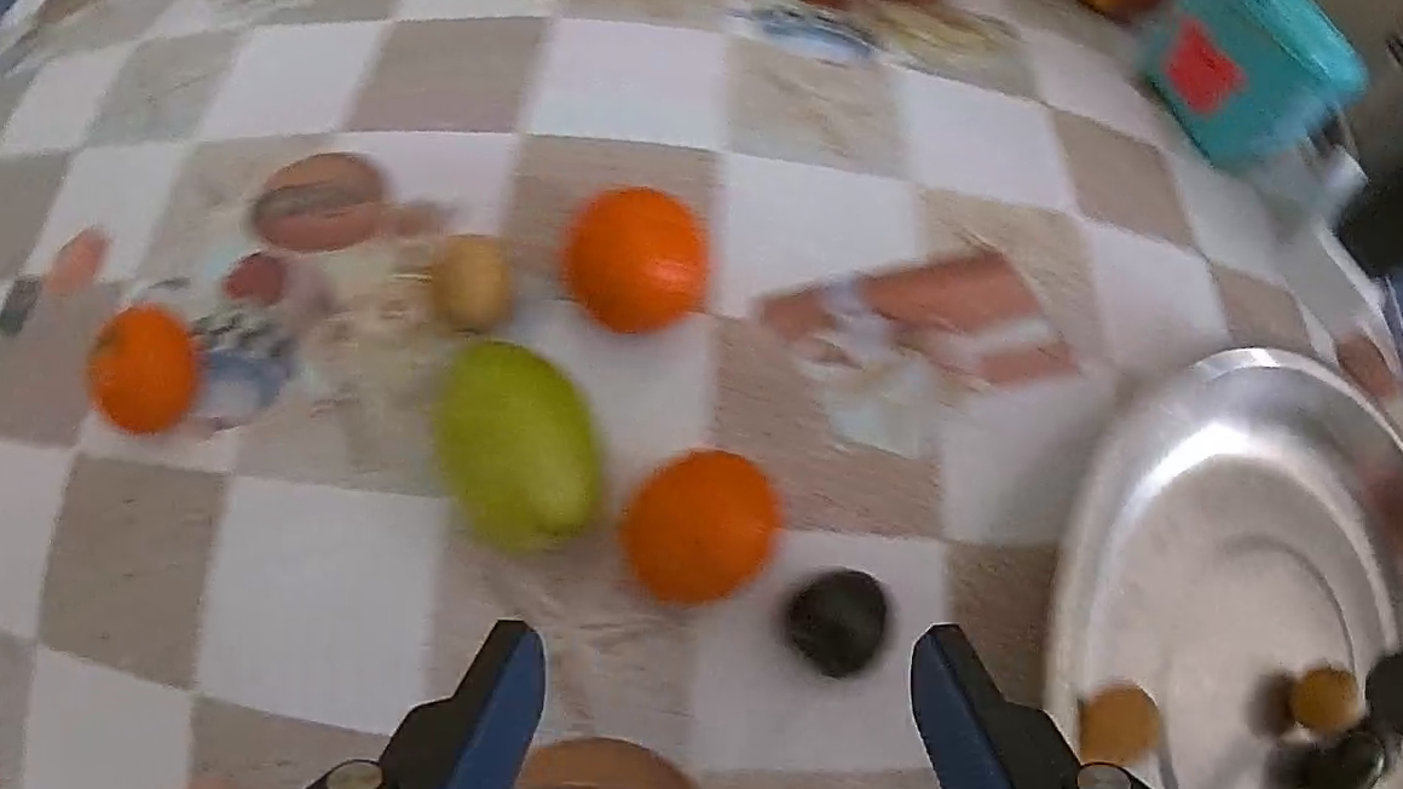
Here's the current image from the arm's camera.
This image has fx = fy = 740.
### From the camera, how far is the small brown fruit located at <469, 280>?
18 cm

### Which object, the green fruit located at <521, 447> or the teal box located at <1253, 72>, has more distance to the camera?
the teal box

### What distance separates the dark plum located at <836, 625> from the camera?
16 cm

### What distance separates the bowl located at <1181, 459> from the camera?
21 cm

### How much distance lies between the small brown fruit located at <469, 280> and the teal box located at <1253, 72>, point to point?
32 cm

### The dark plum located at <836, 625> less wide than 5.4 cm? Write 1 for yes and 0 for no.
1

